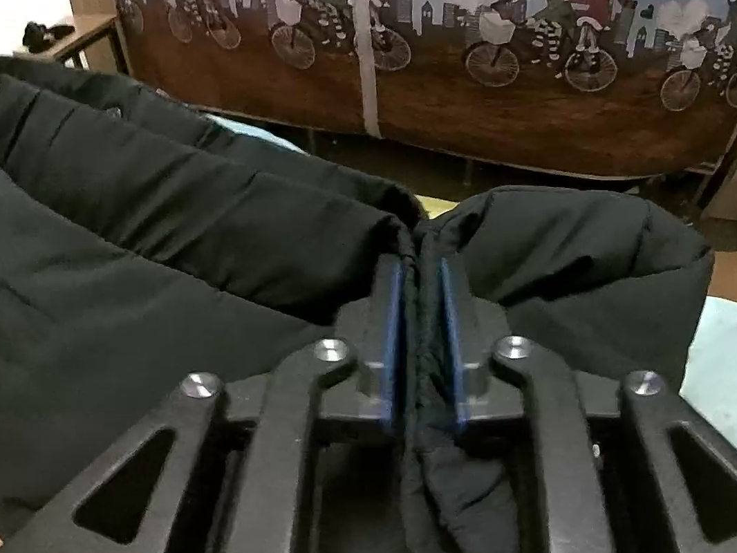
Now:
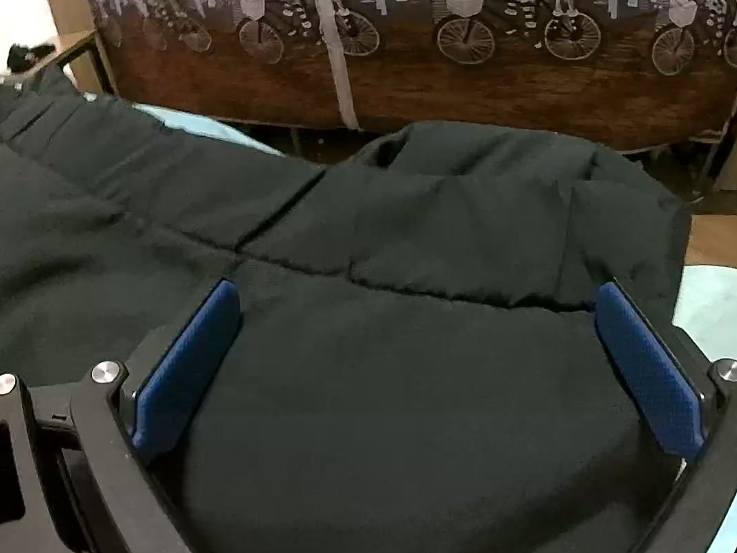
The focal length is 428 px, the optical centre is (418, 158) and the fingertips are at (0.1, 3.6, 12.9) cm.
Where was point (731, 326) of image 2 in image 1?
[719, 345]
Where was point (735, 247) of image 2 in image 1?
[727, 281]
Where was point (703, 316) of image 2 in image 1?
[701, 336]
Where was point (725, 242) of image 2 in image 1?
[720, 277]
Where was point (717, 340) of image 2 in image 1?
[707, 356]
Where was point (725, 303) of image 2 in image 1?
[718, 326]
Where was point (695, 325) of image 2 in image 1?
[695, 341]
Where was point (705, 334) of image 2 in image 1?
[701, 351]
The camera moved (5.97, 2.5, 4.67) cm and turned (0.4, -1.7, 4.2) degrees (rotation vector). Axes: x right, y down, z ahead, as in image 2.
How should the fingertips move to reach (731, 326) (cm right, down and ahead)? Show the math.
In image 1: (719, 345)
Lens distortion: too large to triangulate
Depth by eye ≈ 15.2 cm
Right of the camera ≈ 15.0 cm
Down from the camera ≈ 8.0 cm
From the fingertips = (right, down, depth) − fingertips = (15.0, 8.0, 15.2) − (0.1, 3.6, 12.9) = (14.9, 4.4, 2.3) cm
Would closing now pinch that exact spot? no
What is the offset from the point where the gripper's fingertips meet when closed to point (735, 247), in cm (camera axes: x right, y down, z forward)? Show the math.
In image 1: (727, 281)
Lens distortion: too large to triangulate
Depth by eye ≈ 21.9 cm
Right of the camera ≈ 20.7 cm
Down from the camera ≈ 5.9 cm
From the fingertips = (right, down, depth) − fingertips = (20.7, 5.9, 21.9) − (0.1, 3.6, 12.9) = (20.6, 2.3, 9.0) cm
Would closing now pinch that exact spot? no
